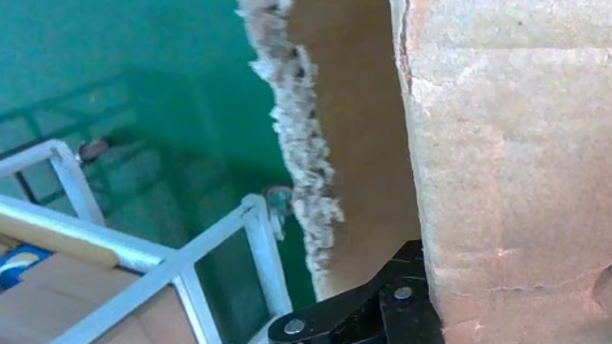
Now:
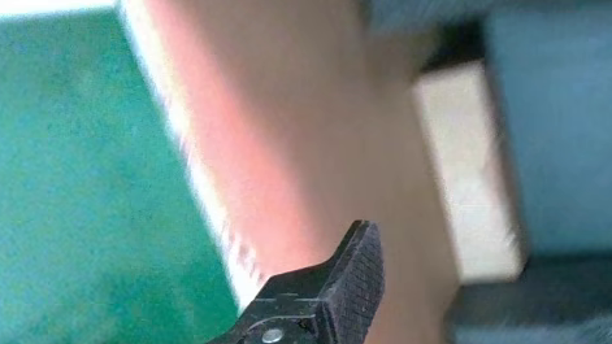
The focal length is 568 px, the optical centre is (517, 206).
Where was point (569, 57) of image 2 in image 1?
out of view
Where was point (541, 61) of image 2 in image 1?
out of view
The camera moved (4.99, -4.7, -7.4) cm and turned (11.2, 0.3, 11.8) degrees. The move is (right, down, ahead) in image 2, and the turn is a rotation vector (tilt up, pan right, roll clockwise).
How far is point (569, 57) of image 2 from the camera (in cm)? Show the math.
In image 1: out of view, so can't triangulate
Depth by eye ≈ 41.4 cm
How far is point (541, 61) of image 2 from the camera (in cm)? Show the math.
In image 1: out of view, so can't triangulate
Depth by eye ≈ 42.1 cm
